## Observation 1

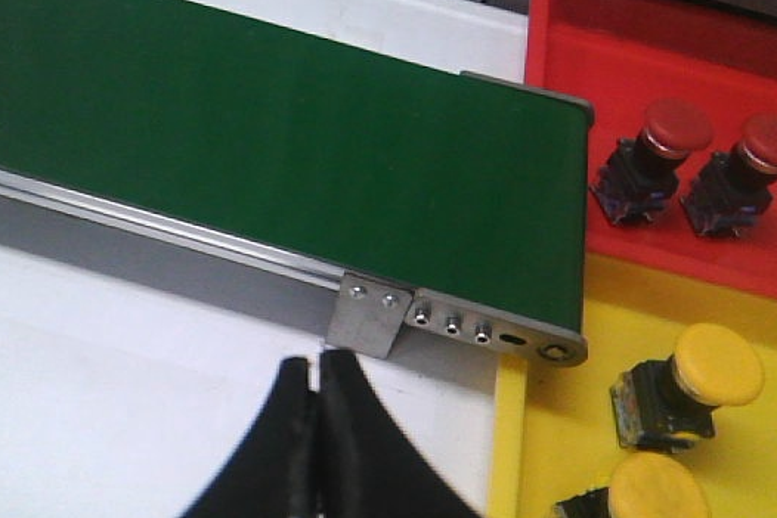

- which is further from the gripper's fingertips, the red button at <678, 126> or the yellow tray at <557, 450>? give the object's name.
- the red button
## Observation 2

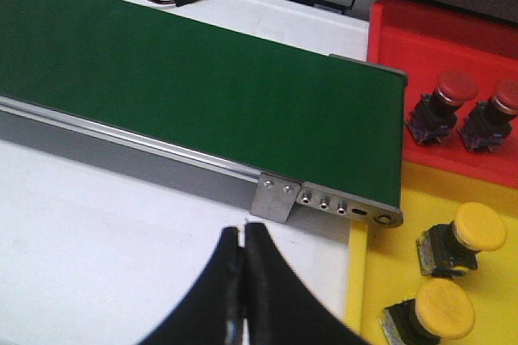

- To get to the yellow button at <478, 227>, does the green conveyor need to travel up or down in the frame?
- down
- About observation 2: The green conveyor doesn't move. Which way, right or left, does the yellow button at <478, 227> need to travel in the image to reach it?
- left
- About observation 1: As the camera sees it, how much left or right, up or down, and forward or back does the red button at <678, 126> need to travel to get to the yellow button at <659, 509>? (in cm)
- 6.7 cm to the left; 16.0 cm down; 12.1 cm back
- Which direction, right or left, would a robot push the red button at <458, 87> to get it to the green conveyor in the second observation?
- left
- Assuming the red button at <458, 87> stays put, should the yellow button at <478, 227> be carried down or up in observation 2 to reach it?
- up
